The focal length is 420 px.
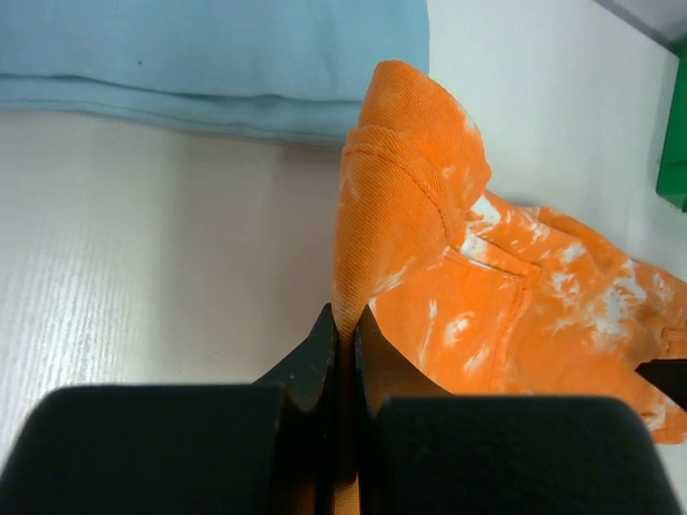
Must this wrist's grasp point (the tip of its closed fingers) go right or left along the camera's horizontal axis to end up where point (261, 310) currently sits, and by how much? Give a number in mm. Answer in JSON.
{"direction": "left", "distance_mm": 64}

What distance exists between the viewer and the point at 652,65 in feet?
1.757

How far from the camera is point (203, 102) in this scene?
10.38 inches

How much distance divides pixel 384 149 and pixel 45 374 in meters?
0.251

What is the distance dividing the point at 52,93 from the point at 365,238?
0.207 metres

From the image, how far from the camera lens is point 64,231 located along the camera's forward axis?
25.5 cm

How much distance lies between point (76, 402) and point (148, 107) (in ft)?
0.838

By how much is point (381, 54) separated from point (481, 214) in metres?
0.152

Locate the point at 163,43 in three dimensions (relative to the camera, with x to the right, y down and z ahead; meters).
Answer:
(-0.112, -0.130, 0.252)

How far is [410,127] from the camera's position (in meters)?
0.144

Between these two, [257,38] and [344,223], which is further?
[257,38]

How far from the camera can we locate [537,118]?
441 millimetres

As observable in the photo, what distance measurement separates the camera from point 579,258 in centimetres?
42.0

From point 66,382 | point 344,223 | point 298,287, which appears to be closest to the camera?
point 344,223

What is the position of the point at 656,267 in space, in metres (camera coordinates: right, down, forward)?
(0.362, 0.010, 0.492)

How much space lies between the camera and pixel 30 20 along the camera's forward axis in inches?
8.75

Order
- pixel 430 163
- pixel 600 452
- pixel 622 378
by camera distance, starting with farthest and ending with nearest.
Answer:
pixel 622 378, pixel 430 163, pixel 600 452

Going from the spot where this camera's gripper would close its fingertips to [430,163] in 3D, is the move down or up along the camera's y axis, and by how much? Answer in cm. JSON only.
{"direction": "up", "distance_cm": 5.3}

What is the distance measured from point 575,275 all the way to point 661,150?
0.275 meters

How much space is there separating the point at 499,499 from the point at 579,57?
0.562 m

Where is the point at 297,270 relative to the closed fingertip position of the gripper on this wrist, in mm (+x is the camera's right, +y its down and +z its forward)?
(-38, -9, 175)

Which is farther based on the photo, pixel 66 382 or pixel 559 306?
pixel 559 306

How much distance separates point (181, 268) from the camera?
28.6 cm

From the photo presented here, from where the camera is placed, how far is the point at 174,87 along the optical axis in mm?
254

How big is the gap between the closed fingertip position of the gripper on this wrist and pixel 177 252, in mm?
179

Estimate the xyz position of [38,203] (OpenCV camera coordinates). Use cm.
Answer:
(-18.6, -3.3, 24.8)

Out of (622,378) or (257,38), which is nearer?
(257,38)
